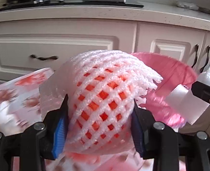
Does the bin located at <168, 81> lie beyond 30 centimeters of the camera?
yes
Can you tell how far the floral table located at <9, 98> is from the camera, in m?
0.346 meters
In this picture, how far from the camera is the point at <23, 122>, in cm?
29.0 centimeters
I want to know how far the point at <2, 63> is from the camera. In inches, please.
24.4 inches
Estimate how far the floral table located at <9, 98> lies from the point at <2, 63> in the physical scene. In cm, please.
40.3 centimeters
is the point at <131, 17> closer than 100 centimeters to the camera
yes
